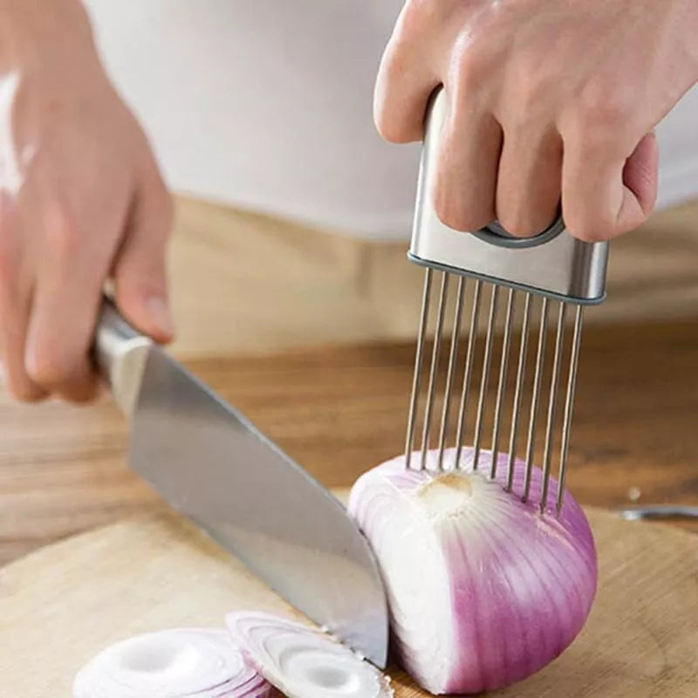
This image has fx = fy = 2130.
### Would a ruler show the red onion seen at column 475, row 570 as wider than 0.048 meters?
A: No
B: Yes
B: Yes

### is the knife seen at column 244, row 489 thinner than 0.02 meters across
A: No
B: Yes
A: No

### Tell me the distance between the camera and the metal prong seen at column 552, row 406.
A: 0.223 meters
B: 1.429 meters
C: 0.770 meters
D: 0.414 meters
C: 0.770 meters

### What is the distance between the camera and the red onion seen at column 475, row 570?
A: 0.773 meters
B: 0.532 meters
A: 0.773 meters

